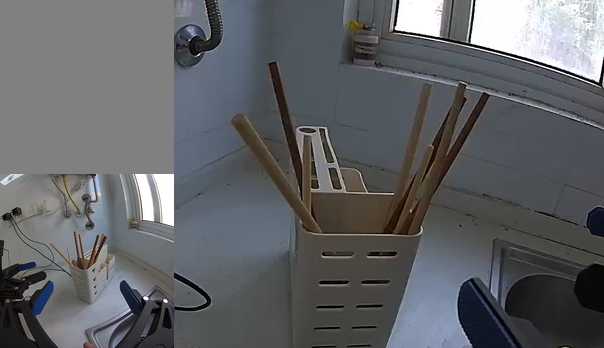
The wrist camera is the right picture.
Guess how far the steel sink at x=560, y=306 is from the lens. about 0.510 metres
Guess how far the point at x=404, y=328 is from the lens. about 0.354 metres
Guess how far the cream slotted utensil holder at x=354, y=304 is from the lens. about 0.229 metres
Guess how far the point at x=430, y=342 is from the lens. about 0.340 metres
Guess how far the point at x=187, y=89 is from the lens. about 0.450 metres
